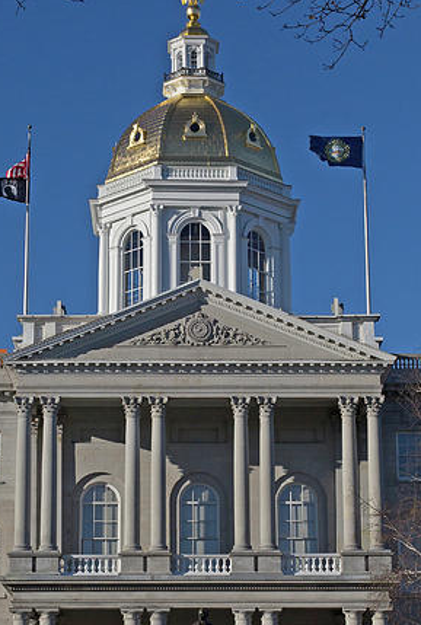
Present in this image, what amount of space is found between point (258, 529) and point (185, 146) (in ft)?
59.2

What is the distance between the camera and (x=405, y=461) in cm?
5901

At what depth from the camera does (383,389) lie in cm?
5838

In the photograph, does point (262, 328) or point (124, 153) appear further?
point (124, 153)

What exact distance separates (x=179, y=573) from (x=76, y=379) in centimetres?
813

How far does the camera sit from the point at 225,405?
189ft

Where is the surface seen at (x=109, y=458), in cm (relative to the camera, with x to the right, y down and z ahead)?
(-393, 569, 5856)

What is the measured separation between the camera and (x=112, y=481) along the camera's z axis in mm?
58328

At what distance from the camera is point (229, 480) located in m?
58.3

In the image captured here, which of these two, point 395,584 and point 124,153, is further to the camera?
point 124,153

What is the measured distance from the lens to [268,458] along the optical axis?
55055 mm

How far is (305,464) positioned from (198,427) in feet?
14.4

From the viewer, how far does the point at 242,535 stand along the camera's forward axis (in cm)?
5437

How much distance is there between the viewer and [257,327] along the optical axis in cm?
5622

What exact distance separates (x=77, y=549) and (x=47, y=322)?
9043mm

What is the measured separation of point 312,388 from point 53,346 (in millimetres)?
9712

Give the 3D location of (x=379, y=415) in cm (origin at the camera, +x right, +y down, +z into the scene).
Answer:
(657, 402, 5841)

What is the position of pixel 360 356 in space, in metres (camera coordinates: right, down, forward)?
(5.55, 1.62, 55.66)

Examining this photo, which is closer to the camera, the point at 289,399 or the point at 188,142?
the point at 289,399

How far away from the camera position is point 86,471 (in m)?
58.5

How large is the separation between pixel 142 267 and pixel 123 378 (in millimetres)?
10699
